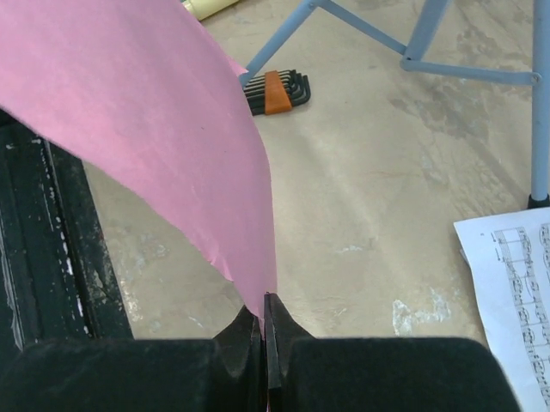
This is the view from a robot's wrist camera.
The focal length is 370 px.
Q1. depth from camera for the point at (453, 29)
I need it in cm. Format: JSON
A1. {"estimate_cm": 48.8}

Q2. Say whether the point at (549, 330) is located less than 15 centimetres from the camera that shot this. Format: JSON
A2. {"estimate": false}

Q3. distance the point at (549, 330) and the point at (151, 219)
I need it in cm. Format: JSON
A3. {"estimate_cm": 40.7}

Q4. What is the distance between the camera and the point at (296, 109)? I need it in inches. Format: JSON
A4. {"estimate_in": 17.7}

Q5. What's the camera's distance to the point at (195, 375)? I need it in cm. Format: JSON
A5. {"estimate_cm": 3.2}

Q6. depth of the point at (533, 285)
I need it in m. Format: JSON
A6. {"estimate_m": 0.355}

